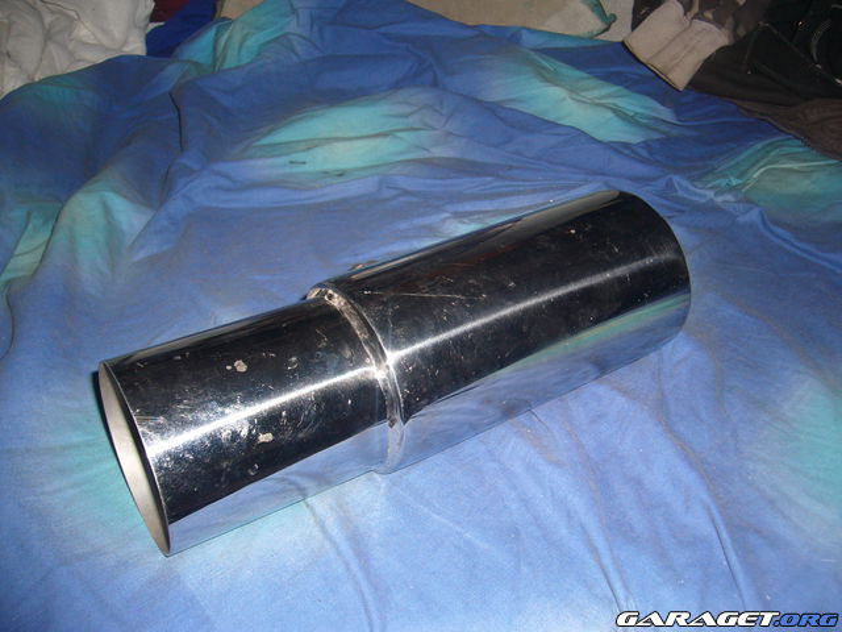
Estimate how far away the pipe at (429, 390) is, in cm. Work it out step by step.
Edges: (118, 464), (685, 257)
True size ≈ 35.9 cm
Size in pixels = sqrt((685 - 118)^2 + (464 - 257)^2) = 604 px
Focal length ≈ 850 px
Depth = focal length * true size / size in pixels = 850 * 35.9 / 604 = 50.5 cm
